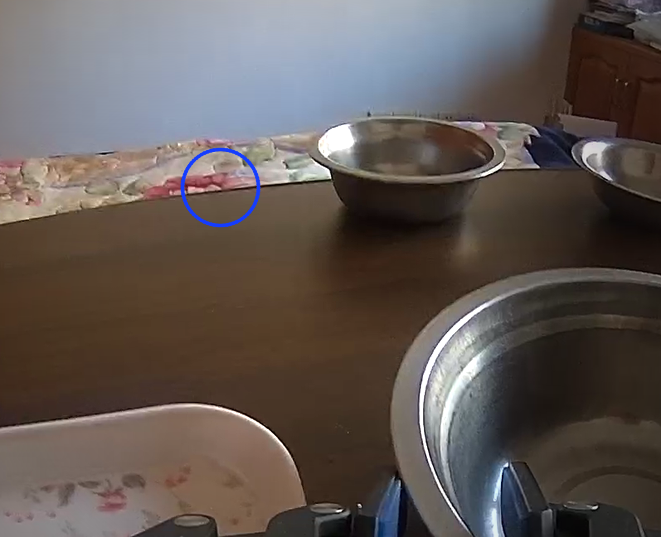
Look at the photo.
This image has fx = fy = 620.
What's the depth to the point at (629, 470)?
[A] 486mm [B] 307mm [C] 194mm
C
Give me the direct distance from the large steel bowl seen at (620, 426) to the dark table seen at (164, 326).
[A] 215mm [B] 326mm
A
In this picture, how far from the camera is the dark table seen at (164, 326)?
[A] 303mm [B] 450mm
A
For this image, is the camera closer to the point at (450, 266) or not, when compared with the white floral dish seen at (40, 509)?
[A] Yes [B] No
B
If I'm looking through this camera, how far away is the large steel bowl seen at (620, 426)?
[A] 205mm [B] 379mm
A
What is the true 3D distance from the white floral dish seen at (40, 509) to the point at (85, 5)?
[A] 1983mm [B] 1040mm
A
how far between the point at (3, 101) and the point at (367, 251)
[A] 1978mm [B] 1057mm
A
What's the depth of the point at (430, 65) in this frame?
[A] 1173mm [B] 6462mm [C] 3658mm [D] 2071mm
D
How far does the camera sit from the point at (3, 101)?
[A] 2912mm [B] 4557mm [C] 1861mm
C
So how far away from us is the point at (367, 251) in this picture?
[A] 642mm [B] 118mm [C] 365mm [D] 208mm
C
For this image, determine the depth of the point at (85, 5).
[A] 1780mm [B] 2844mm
A
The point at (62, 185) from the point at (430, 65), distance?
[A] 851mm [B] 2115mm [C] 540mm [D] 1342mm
D
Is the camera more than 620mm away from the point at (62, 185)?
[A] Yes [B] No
A
